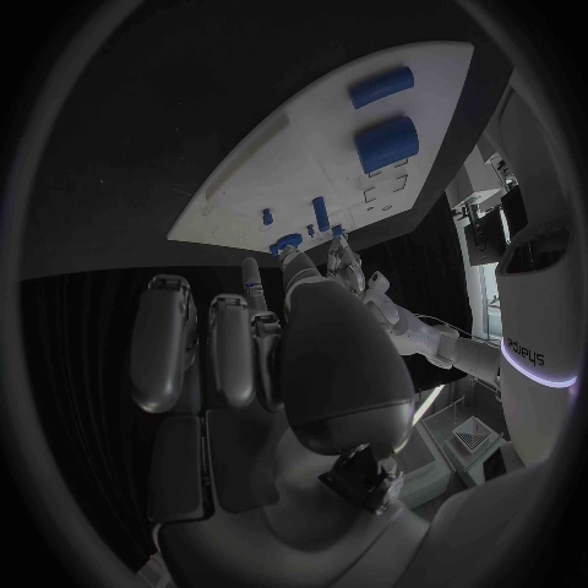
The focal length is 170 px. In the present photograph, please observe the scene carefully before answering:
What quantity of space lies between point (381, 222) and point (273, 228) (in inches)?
13.04

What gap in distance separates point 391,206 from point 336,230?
0.447 feet

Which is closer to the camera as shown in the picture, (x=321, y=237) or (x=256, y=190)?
(x=256, y=190)

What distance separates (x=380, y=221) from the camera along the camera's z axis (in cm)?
41.9

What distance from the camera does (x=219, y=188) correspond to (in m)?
0.146

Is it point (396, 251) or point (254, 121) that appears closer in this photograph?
point (254, 121)

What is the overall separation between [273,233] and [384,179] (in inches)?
8.67

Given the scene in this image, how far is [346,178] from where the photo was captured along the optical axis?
20.5cm

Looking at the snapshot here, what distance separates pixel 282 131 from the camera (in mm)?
106

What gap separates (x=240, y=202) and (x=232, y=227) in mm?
86

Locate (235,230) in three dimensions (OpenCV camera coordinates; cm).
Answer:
(-9.3, -8.8, 27.4)

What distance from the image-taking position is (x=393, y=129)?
0.110 metres

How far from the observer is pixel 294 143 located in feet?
0.399

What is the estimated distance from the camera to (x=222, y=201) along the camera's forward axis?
0.166 metres

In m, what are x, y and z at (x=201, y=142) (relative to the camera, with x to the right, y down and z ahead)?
(-0.077, -0.107, 0.111)

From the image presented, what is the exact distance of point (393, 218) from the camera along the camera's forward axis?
0.414 metres

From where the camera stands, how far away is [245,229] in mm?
283

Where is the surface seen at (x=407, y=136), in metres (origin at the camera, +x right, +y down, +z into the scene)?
(0.112, -0.119, 0.106)

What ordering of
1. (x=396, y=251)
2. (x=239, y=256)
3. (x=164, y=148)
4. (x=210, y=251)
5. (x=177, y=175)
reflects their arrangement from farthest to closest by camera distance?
(x=396, y=251) > (x=239, y=256) > (x=210, y=251) > (x=177, y=175) > (x=164, y=148)

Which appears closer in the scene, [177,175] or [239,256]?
[177,175]

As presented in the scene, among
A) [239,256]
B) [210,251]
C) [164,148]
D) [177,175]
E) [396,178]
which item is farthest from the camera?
[239,256]

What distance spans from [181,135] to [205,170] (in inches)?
1.80

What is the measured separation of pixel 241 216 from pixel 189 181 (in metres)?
0.096
